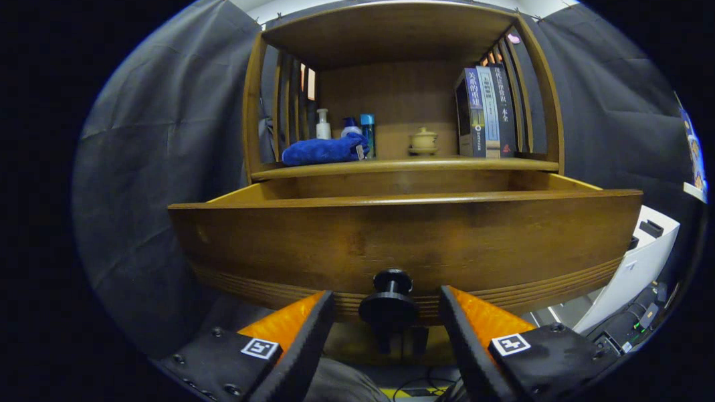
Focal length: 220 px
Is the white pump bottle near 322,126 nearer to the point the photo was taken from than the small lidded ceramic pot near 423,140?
Nope.
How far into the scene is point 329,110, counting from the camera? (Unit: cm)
It's roughly 72.3 centimeters from the lens.
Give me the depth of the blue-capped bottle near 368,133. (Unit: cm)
Roughly 65.0 centimeters from the viewpoint.
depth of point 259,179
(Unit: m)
That's 0.391 meters.
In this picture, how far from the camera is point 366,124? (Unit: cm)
It's 64.1 centimeters away.
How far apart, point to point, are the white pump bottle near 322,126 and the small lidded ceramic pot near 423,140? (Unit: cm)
~32.6 centimeters
